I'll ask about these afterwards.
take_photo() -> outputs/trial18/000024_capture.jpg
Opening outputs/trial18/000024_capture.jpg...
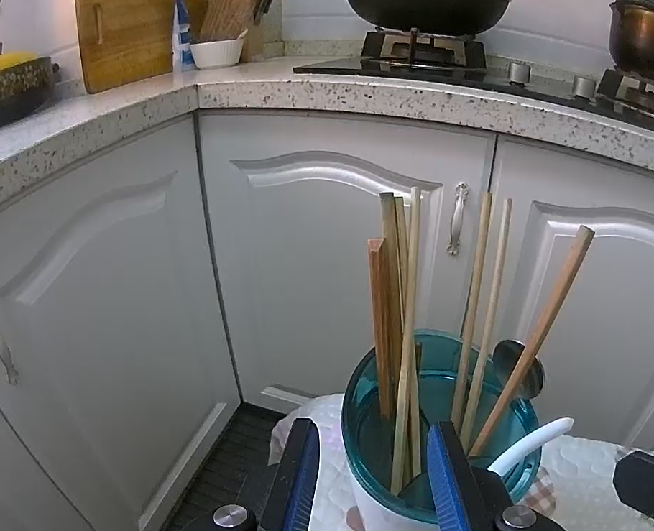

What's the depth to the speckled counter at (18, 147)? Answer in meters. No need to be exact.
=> 0.39 metres
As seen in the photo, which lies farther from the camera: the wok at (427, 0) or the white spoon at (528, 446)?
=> The wok
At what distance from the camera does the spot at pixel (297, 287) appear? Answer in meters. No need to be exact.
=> 0.77 metres
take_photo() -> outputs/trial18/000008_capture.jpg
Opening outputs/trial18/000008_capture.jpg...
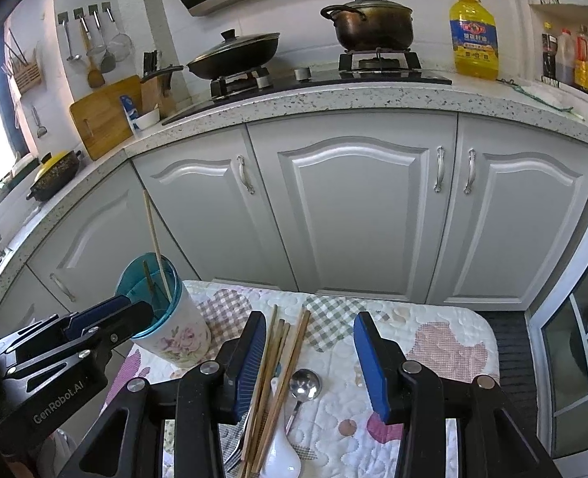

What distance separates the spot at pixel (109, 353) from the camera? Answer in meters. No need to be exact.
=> 0.10 metres
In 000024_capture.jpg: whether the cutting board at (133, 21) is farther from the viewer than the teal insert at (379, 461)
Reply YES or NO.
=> YES
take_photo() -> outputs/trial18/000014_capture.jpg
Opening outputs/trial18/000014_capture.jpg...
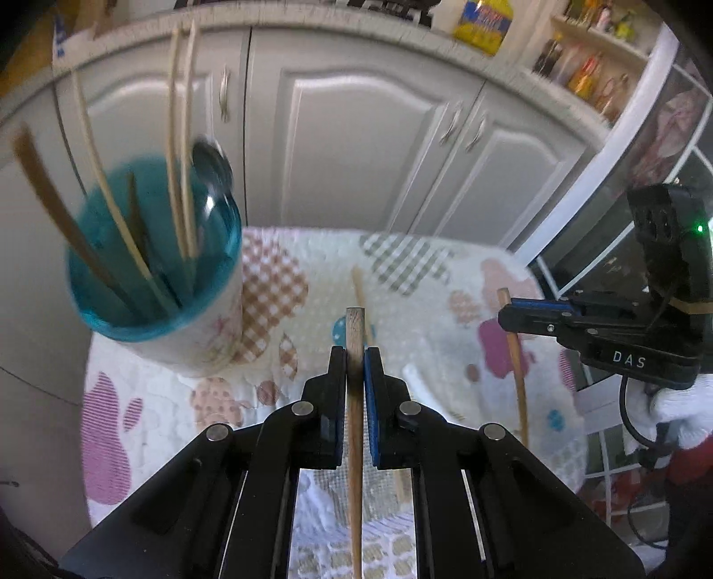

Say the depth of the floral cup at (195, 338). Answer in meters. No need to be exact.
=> 0.13 metres
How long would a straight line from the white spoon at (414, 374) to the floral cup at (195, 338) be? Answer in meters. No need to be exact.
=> 0.20 metres
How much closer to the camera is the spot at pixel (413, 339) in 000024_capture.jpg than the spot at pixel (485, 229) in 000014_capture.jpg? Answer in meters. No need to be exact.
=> 0.55 metres
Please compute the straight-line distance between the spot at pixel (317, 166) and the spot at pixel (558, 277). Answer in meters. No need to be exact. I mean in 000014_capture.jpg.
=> 0.86 metres
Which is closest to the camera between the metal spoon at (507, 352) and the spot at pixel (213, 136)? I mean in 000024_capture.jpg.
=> The metal spoon at (507, 352)
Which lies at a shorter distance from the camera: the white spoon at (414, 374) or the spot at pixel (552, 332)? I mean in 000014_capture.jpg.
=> The spot at pixel (552, 332)
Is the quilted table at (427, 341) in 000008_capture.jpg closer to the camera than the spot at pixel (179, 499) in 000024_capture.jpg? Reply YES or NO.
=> YES
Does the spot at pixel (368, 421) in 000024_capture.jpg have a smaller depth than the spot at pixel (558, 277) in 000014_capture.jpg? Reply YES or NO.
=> YES
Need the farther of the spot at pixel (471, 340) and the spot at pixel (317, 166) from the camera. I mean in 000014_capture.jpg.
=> The spot at pixel (317, 166)
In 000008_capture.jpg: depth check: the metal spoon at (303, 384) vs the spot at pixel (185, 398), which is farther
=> The metal spoon at (303, 384)
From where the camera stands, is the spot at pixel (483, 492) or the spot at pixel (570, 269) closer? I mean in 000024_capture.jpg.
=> The spot at pixel (483, 492)
